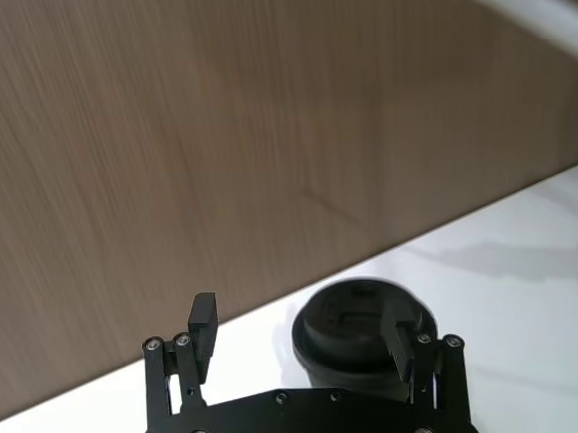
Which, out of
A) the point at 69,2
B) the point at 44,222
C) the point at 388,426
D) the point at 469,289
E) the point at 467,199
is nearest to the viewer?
the point at 388,426

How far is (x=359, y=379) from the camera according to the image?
0.688 feet

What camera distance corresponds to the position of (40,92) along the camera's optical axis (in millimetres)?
278

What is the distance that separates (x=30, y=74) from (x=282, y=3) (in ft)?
0.646

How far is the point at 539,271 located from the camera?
1.361 ft

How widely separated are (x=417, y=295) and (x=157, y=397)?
339 mm

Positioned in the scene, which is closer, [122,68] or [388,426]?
[388,426]

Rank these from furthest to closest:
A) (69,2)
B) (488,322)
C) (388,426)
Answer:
1. (488,322)
2. (69,2)
3. (388,426)

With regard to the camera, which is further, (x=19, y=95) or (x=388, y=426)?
(x=19, y=95)

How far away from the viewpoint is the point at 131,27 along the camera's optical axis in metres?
0.291

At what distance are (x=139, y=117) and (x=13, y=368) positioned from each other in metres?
0.233

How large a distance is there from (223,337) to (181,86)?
0.774ft

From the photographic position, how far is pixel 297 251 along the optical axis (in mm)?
426

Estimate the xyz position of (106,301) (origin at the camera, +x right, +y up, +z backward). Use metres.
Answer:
(-0.158, -0.074, -0.348)

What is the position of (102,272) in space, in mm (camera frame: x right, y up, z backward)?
(-157, -47, -338)

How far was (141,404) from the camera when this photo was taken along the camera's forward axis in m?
0.336

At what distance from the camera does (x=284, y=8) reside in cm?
33.7

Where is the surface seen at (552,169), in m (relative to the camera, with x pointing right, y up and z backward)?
(0.397, 0.071, -0.610)

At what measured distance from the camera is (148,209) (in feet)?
1.110

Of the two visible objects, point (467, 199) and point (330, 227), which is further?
point (467, 199)

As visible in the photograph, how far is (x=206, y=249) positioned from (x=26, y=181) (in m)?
0.153

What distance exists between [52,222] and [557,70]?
617mm

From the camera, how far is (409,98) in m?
0.429
